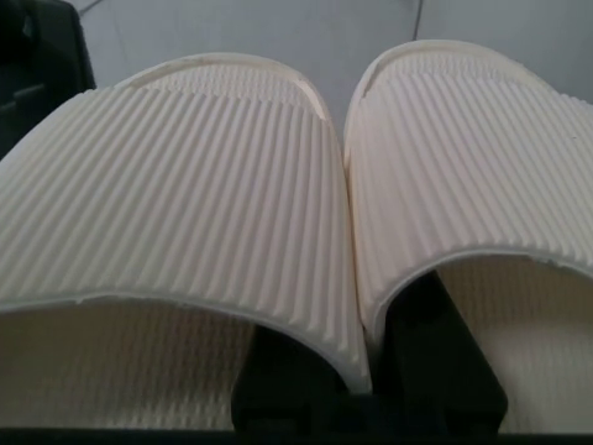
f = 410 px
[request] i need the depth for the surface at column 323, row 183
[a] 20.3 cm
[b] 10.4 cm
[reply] b
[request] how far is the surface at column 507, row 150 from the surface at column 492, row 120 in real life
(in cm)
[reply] 1.7 cm
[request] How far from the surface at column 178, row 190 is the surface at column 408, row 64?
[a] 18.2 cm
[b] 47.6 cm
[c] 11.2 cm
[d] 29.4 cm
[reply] c
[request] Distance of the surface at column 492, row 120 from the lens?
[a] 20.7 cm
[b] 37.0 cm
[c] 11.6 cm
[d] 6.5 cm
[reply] c
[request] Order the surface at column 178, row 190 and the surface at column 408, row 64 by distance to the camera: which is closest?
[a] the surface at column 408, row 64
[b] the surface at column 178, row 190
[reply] b
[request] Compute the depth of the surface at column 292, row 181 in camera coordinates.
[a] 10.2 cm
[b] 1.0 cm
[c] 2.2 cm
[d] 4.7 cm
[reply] a
